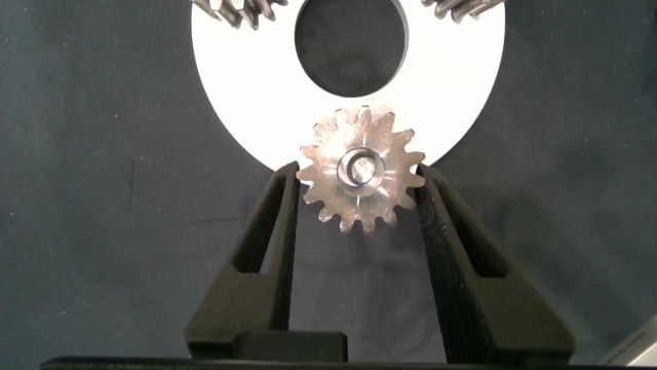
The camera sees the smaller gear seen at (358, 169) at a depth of 11 centimetres.
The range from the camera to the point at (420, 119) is 16 centimetres.
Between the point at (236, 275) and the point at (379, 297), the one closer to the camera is the point at (236, 275).
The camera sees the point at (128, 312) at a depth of 18 centimetres.
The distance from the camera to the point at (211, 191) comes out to 17 centimetres.
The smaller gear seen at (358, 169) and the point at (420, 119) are 7 centimetres apart.
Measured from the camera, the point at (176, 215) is 17 centimetres away.
